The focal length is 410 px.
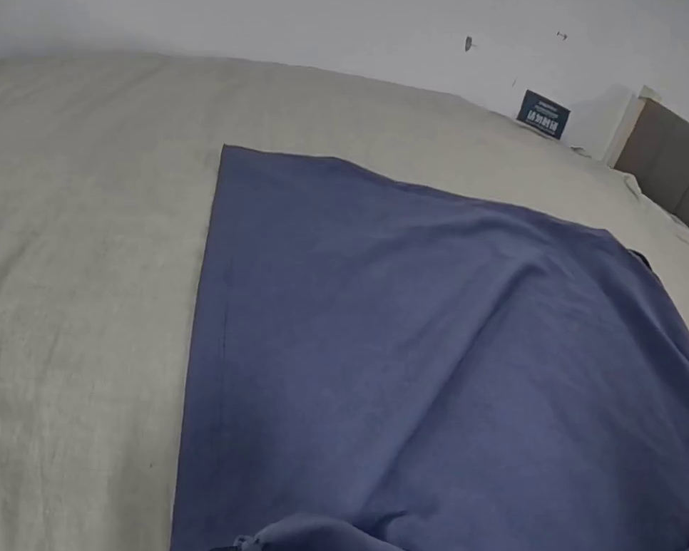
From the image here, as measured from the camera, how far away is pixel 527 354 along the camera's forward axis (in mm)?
305

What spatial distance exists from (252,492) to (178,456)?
40 millimetres

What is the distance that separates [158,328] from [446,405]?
0.603 feet

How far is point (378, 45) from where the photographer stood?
1.040 metres

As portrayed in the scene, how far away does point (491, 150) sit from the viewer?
2.344 feet

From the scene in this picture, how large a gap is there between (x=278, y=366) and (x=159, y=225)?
0.159 metres

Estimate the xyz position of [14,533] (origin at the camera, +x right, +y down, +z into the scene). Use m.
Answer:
(-0.142, 0.108, 0.108)

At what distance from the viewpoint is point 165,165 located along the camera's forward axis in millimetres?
371

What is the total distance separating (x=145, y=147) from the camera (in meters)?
0.395

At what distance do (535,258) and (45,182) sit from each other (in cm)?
50.2

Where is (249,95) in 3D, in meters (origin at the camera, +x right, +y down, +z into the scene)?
(-0.135, -0.296, 0.613)

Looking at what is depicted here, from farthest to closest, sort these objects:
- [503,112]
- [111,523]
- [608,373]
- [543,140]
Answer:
1. [503,112]
2. [543,140]
3. [608,373]
4. [111,523]

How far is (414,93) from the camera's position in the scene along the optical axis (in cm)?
100.1

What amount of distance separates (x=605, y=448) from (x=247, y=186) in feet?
1.225

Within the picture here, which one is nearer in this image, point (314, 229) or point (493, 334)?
point (493, 334)

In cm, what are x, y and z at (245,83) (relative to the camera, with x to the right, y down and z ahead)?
(-16.0, -36.1, 68.9)

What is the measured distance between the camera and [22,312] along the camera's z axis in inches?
7.85

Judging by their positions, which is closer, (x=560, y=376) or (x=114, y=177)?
(x=560, y=376)

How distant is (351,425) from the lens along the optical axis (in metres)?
0.209

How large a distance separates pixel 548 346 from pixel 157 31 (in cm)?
115.6

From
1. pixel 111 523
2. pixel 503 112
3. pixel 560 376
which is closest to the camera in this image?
pixel 111 523

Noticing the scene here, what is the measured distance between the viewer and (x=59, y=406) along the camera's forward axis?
0.535 feet

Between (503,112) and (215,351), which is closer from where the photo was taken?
(215,351)
